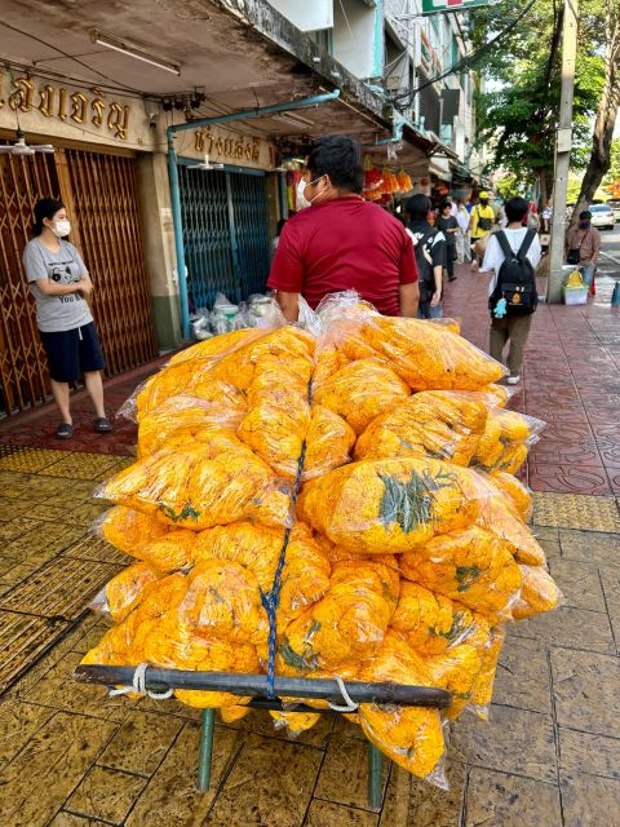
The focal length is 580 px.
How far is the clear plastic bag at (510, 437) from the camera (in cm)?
205.1
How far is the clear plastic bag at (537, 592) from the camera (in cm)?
184.8
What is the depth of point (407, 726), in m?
1.46
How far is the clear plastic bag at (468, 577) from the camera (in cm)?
158.1
